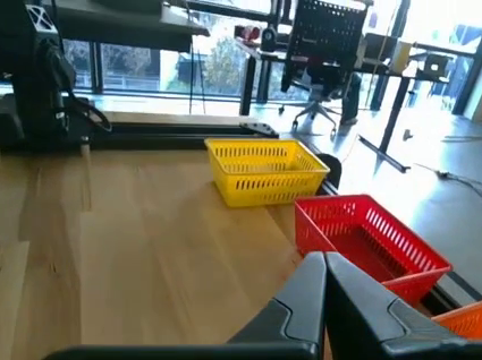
- will need to grip the yellow bin at (x=279, y=179), how wide is it
Measure in inches.
= 6.2
- What's the distance between the orange bin at (x=481, y=322) and the yellow bin at (x=279, y=179) (inches)?
= 11.1
- What is the distance between the camera and the yellow bin at (x=279, y=179) (inches)?
= 19.2
